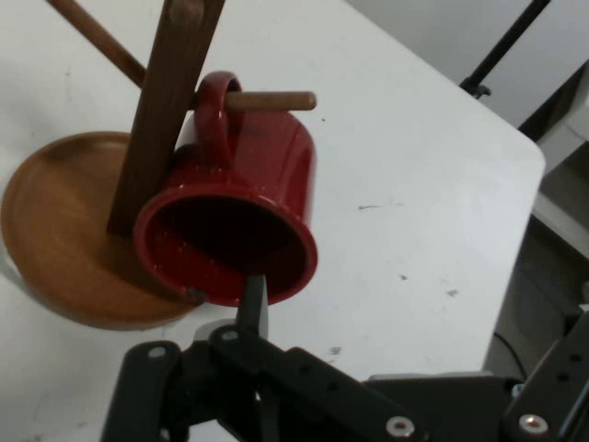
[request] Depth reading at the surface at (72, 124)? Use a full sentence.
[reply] Relative to the camera, the surface at (72, 124) sits at a depth of 41.3 cm.
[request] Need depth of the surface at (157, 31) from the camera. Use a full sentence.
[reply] The distance between the lens and the surface at (157, 31) is 24.0 cm.
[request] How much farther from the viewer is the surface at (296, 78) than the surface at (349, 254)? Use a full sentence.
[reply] From the camera, the surface at (296, 78) is more distant than the surface at (349, 254) by 10.4 cm.
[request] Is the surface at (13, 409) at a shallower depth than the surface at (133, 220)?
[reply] Yes
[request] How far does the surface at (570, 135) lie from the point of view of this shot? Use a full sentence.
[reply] The z-distance from the camera to the surface at (570, 135) is 110.7 cm.
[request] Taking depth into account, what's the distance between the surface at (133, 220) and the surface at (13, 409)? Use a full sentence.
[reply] Taking depth into account, the surface at (133, 220) and the surface at (13, 409) are 12.0 cm apart.
